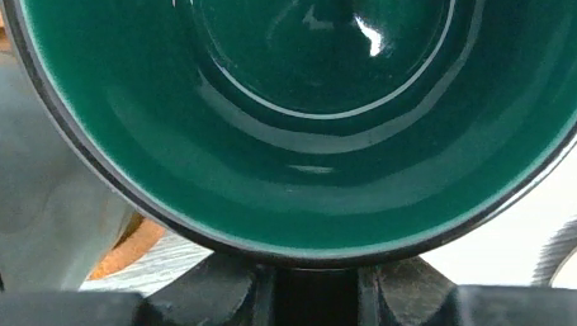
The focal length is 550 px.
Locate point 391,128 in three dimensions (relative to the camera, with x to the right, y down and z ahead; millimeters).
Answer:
(24, -8, 127)

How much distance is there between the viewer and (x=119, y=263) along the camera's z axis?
21.8cm

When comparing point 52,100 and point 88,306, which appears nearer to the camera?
point 88,306

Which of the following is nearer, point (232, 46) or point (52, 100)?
point (52, 100)

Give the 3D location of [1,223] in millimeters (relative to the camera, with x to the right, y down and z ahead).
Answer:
(-63, 13, 125)

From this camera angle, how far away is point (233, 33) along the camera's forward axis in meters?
0.138

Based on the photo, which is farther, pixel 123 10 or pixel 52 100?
pixel 123 10

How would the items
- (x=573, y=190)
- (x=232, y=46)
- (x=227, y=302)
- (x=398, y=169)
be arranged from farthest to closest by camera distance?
1. (x=573, y=190)
2. (x=232, y=46)
3. (x=398, y=169)
4. (x=227, y=302)

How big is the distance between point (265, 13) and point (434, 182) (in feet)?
0.216

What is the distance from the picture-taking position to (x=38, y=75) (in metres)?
0.089

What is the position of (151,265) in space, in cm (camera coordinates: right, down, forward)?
(-5.5, 4.1, 22.8)

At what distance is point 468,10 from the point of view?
0.126 m

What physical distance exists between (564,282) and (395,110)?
0.389 ft

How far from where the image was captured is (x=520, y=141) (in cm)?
9.1

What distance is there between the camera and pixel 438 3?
0.433ft

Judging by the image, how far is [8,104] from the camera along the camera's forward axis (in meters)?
0.145

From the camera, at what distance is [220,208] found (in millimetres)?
99

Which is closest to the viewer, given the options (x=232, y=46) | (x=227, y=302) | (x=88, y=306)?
(x=88, y=306)

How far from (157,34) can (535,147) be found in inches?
3.24

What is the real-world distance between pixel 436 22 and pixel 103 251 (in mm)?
125

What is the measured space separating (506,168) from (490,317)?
0.205 feet

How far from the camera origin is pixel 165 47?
0.407 ft

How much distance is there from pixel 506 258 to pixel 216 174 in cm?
14.1
